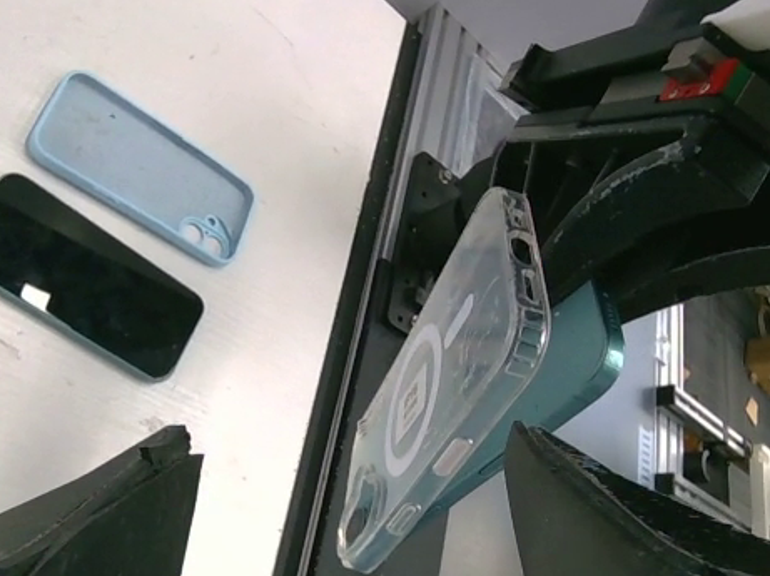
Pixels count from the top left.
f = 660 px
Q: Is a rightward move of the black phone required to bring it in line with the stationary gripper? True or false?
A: true
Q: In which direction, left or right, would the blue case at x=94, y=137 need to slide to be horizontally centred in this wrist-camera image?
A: right
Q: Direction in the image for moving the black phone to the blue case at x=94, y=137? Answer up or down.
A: up
